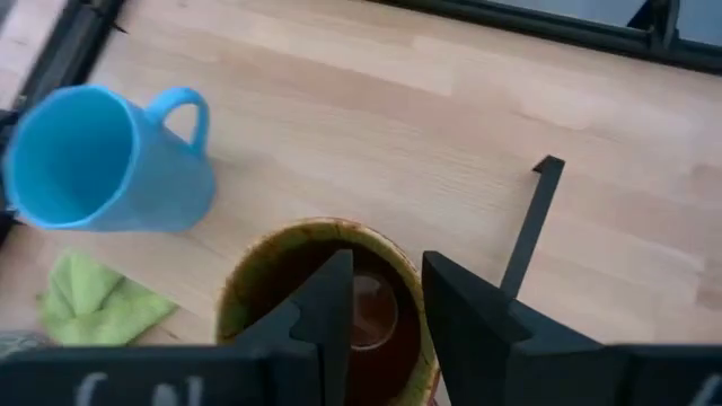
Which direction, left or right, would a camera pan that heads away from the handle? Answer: right
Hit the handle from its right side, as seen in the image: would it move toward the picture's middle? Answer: no
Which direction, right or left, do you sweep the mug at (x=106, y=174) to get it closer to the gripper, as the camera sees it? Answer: right
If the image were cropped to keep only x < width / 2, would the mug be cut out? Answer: no
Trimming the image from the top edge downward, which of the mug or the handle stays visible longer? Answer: the mug
